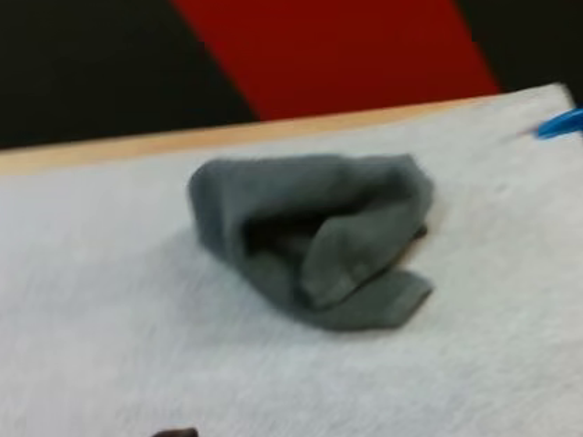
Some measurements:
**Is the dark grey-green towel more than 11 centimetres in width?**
yes

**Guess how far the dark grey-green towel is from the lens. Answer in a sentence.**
The depth is 55.8 centimetres.

